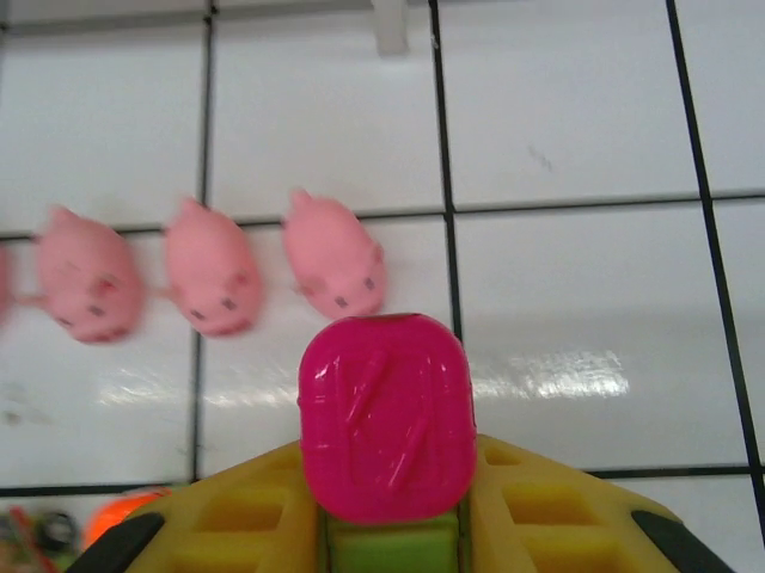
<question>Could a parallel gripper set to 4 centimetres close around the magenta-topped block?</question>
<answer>yes</answer>
